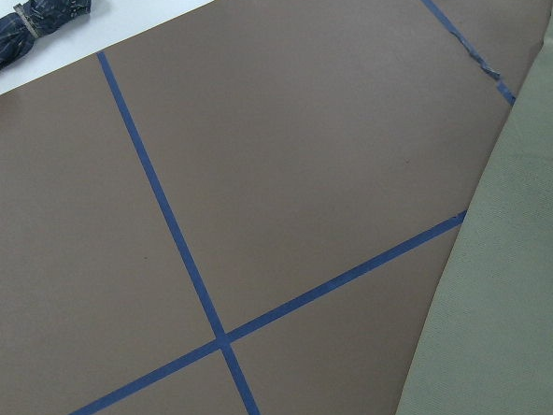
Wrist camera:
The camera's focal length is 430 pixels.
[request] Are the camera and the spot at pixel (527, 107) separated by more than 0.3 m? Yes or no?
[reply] Yes
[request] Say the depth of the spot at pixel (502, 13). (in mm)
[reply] 536 mm
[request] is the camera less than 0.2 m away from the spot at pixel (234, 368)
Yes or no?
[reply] No
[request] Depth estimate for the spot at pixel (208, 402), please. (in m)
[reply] 0.40 m
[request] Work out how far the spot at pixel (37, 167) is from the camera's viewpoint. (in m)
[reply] 0.50 m
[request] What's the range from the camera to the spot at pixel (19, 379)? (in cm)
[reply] 42 cm
